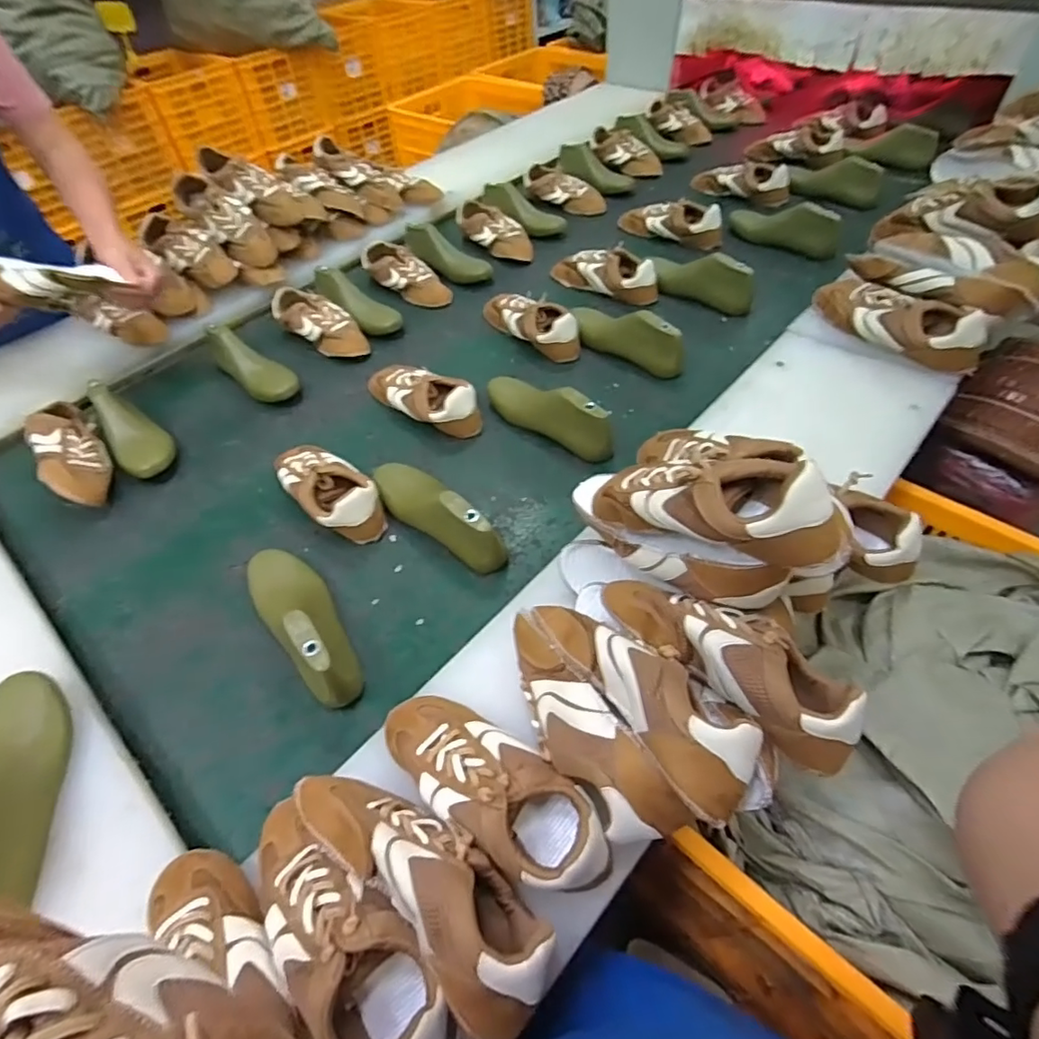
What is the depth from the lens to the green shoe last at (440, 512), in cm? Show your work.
Opposite edges: (373, 471), (508, 560)
Real size parallel to the image plane ≈ 20.4 cm
Apparent size = √((508 − 373)² + (560 − 471)²) = 162 px
Focal length ≈ 560 px
Distance from the camera = focal length × real size ÷ apparent size = 560 × 20.4 ÷ 162 = 70.5 cm
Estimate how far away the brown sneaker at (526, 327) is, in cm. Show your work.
Opposite edges: (488, 301), (580, 352)
Real size parallel to the image plane ≈ 18.5 cm
Apparent size = √((580 − 488)² + (352 − 301)²) = 105 px
Distance from the camera = focal length × real size ÷ apparent size = 560 × 18.5 ÷ 105 = 98.7 cm
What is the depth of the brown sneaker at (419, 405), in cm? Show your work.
Opposite edges: (370, 378), (482, 428)
Real size parallel to the image plane ≈ 19.2 cm
Apparent size = √((482 − 370)² + (428 − 378)²) = 123 px
Distance from the camera = focal length × real size ÷ apparent size = 560 × 19.2 ÷ 123 = 87.4 cm
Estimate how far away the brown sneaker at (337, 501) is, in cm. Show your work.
Opposite edges: (278, 457), (387, 529)
Real size parallel to the image plane ≈ 17.7 cm
Apparent size = √((387 − 278)² + (529 − 457)²) = 131 px
Distance from the camera = focal length × real size ÷ apparent size = 560 × 17.7 ÷ 131 = 75.7 cm
